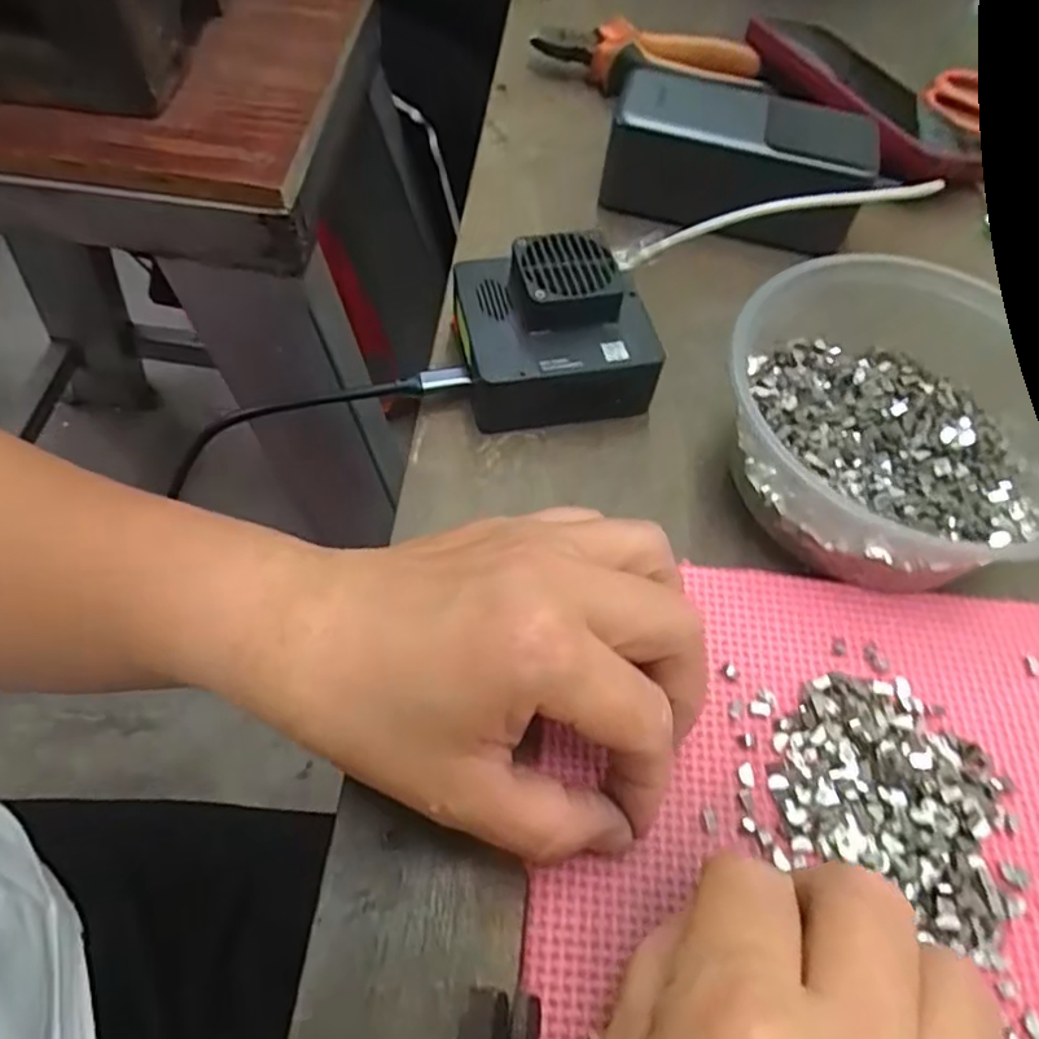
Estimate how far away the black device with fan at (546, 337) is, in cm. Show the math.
Endpoints: (460, 346), (663, 348)
Real span ~ 8.7 cm
Span in pixels = sqrt((663 - 460)**2 + (348 - 346)**2) = 203 px
Focal length ~ 740 px
Distance = focal length * real span / span in pixels = 740 * 8.7 / 203 = 31.7 cm
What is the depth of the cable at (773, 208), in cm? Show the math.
Endpoints: (614, 258), (941, 179)
Real span ~ 14.5 cm
Span in pixels = sqrt((941 - 614)**2 + (258 - 179)**2) = 336 px
Distance = focal length * real span / span in pixels = 740 * 14.5 / 336 = 31.9 cm
